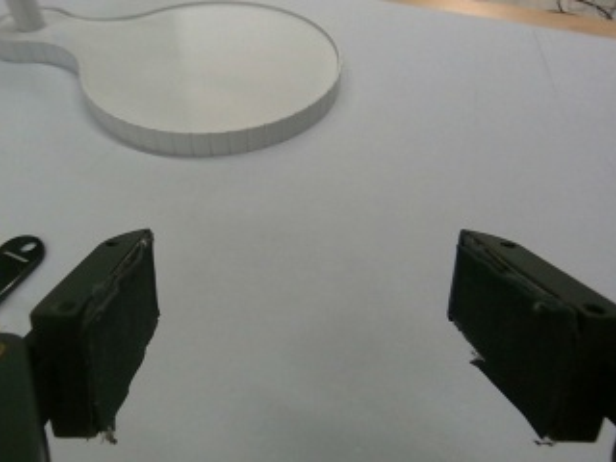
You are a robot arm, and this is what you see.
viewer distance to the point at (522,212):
22 cm
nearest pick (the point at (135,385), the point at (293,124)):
the point at (135,385)
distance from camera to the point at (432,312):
18 cm
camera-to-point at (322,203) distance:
21 cm
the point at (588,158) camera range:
25 cm
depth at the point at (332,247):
20 cm
